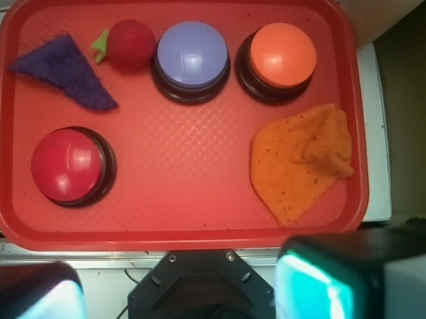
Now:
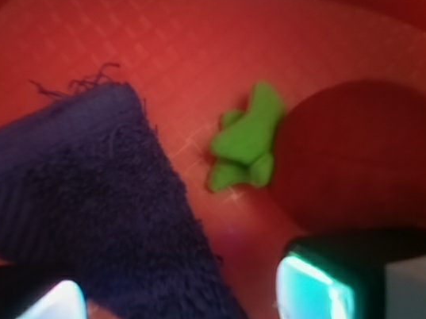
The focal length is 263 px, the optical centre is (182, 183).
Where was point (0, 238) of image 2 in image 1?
[36, 76]
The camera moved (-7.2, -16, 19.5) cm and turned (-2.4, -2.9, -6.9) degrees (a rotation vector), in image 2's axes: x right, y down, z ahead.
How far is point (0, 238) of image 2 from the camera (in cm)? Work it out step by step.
In image 1: (36, 76)
Lens distortion: too large to triangulate
Estimated depth: about 7.7 cm
